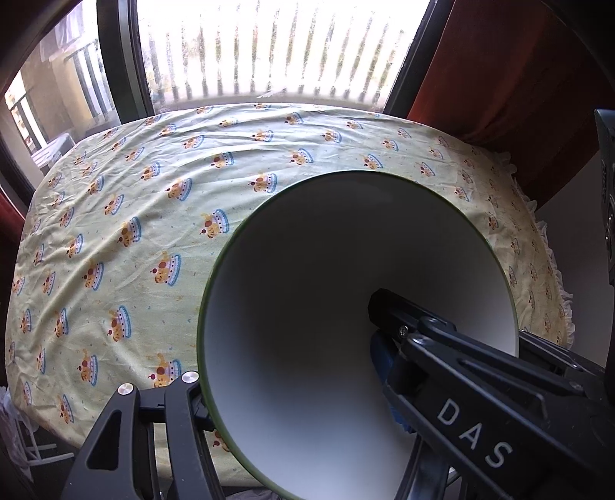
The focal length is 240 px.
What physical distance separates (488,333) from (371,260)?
0.070 meters

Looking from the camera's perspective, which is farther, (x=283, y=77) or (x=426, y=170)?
(x=283, y=77)

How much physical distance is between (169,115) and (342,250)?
0.470 m

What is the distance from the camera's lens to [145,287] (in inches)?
8.28

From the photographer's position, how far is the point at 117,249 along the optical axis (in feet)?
0.714

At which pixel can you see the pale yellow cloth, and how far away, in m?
(135, 231), 0.229 m

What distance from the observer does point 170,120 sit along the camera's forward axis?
0.321 meters

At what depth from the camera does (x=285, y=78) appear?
1.474 m

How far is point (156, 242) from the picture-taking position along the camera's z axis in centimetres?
23.1

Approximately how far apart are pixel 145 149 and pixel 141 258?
22.3 cm

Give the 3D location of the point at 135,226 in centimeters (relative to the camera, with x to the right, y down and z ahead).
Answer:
(-21.5, -5.2, 23.0)

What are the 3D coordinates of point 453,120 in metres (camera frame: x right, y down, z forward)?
(0.353, -0.365, 0.419)

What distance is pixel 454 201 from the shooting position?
0.338m

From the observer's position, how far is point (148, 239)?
0.229 metres

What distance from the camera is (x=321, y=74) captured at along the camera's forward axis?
1.459 m

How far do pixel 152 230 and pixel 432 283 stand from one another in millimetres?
285

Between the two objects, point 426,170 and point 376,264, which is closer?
point 376,264

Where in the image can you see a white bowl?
(308, 269)

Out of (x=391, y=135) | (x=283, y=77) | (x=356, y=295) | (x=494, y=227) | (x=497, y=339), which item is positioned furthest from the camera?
(x=283, y=77)
